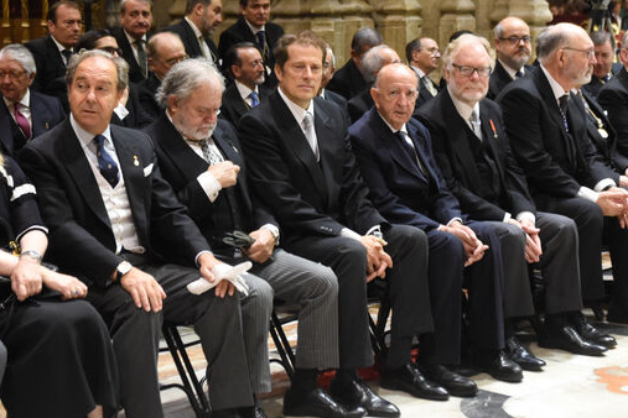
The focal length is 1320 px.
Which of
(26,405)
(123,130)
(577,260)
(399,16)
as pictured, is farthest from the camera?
(399,16)

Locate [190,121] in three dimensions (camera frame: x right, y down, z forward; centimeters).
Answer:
(-46, -32, 486)

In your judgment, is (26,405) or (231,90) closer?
(26,405)

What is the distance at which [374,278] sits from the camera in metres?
5.15

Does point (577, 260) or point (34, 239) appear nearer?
point (34, 239)

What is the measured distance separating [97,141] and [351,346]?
3.90ft

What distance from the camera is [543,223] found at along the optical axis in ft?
18.8

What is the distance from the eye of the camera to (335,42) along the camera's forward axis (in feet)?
30.3

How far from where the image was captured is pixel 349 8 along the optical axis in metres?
9.25

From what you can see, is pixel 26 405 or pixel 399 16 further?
pixel 399 16

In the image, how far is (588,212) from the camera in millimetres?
5897

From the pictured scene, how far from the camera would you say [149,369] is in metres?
4.17

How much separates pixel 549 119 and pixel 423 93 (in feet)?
3.45

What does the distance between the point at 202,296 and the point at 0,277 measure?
27.5 inches

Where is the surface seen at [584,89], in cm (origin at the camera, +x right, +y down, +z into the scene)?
(142, -63, 698)

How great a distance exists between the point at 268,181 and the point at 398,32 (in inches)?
180

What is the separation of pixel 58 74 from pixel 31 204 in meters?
2.86

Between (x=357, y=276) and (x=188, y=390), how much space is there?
0.77 m

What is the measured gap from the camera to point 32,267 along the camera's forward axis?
4.02 metres

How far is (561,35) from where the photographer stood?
20.0 feet

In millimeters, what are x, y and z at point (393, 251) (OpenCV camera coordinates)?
(305, 164, 5101)

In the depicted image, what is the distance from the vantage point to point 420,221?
5.26 metres

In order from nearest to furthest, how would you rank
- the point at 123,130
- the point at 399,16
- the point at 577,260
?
the point at 123,130 → the point at 577,260 → the point at 399,16
